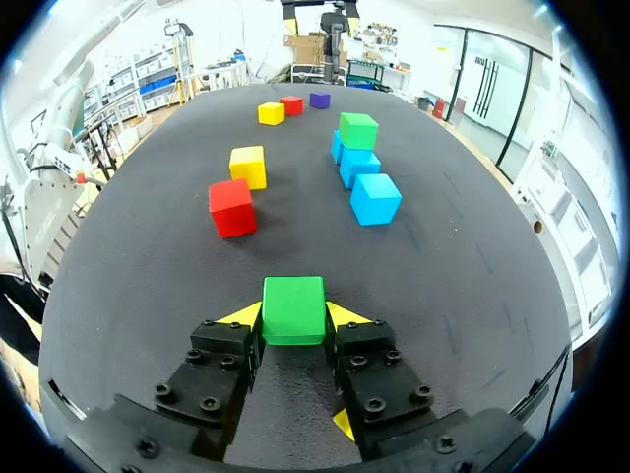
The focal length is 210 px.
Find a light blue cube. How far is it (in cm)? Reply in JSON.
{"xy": [375, 199], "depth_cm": 14.6}
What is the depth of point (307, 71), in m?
2.82
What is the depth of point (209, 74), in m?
1.56
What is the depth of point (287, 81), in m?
3.19
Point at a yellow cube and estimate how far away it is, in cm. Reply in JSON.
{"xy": [246, 160], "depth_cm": 16.8}
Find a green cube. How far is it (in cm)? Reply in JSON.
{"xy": [293, 309], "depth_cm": 8.8}
